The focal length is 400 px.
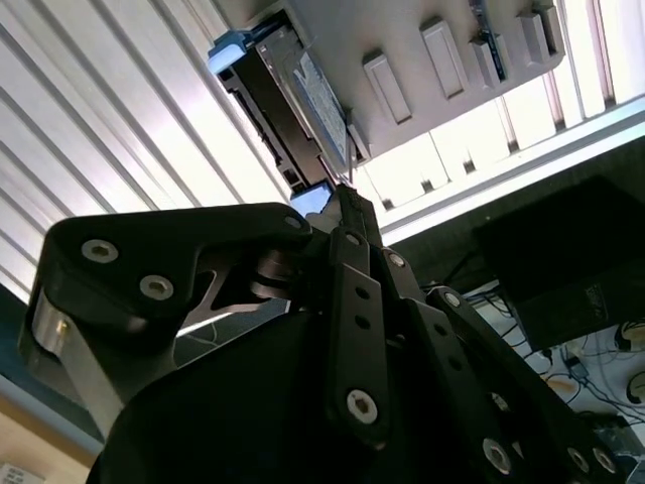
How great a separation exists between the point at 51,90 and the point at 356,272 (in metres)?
0.350

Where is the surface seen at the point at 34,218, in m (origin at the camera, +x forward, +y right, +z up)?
(0.391, -0.284, 0.021)

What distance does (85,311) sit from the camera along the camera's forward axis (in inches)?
2.87

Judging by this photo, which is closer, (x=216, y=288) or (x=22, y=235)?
(x=216, y=288)

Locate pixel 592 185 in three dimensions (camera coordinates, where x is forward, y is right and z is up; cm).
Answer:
(117.8, 80.8, 16.3)

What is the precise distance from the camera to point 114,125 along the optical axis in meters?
0.342

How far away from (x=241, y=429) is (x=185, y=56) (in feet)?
1.043

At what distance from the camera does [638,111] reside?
32.5cm

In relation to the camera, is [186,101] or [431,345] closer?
[431,345]

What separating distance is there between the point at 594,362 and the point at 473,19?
166.7cm

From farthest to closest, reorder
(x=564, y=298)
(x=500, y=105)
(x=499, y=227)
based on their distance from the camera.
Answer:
(x=499, y=227) > (x=564, y=298) > (x=500, y=105)

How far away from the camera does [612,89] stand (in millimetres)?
316

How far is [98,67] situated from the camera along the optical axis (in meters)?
0.316

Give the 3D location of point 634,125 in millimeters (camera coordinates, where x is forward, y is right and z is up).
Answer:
(330, 262, 95)

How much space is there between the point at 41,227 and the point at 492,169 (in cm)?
43.9

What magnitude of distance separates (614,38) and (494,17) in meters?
0.097

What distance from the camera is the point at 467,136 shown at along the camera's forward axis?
1.115 ft

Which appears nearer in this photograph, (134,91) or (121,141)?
(134,91)

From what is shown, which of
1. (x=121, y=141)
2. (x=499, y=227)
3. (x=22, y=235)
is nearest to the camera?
(x=121, y=141)

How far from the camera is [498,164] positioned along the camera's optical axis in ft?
1.157

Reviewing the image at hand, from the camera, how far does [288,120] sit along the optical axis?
0.182 m

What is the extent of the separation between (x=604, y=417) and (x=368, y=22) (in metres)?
2.050

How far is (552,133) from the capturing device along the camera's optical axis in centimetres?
33.6
